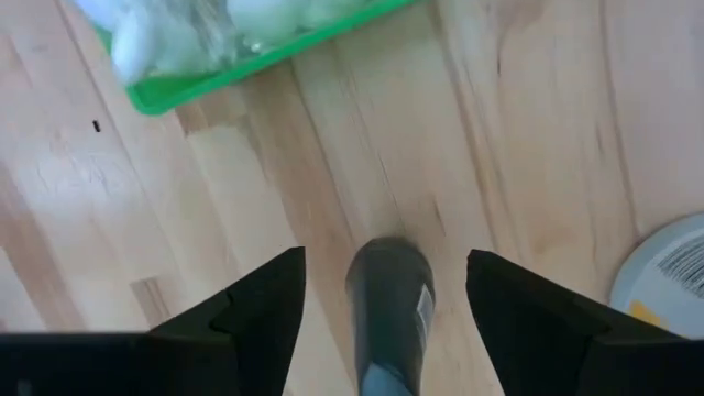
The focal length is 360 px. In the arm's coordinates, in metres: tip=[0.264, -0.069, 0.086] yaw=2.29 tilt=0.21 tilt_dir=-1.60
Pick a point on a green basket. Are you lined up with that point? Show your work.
Green basket: at (160, 94)
Spot straight below the gripper: (397, 196)
Error right in the image ≈ -0.104 m
Error up in the image ≈ 0.054 m
Image right, in the arm's axes = (cos(yaw), sin(yaw)) = (cos(2.29), sin(2.29)) = (-0.659, 0.752)
Image up, in the arm's axes = (-sin(yaw), cos(yaw)) = (-0.752, -0.659)
Move = error right * image right + error up * image up = -0.104 * (-0.659, 0.752) + 0.054 * (-0.752, -0.659) = (0.028, -0.114) m
Target = tip + move = (0.264, -0.069) + (0.028, -0.114) = (0.292, -0.183) m
Length of the move = sqrt(0.028^2 + (-0.114)^2) = 0.117 m
Lined up (within 0.02 m)? 0.117 >= 0.02, so no
